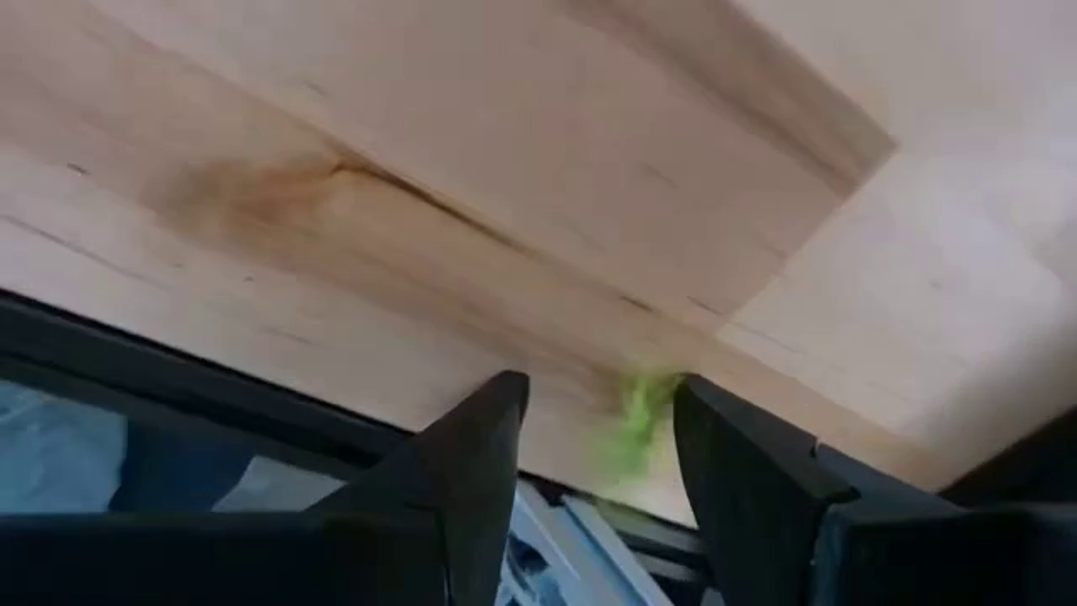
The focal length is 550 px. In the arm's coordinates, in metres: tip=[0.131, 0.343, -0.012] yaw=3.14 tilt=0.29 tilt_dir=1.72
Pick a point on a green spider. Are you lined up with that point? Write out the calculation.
Green spider: pixel (638, 423)
Spot straight below the gripper: (604, 394)
Offset right in the image ≈ 0.007 m
Offset up in the image ≈ -0.008 m
Image right, in the arm's axes = (cos(yaw), sin(yaw)) = (cos(3.14), sin(3.14)) = (-1.000, 0.002)
Image up, in the arm's axes = (-sin(yaw), cos(yaw)) = (-0.002, -1.000)
Move = offset right × image right + offset up × image up = 0.007 × (-1.000, 0.002) + (-0.008) × (-0.002, -1.000) = (-0.007, 0.008) m
New position = tip + move = (0.131, 0.343) + (-0.007, 0.008) = (0.124, 0.351) m
Distance to move = √((-0.007)² + 0.008²) = 0.011 m
Lined up (within 0.02 m)? 0.011 < 0.02, so yes
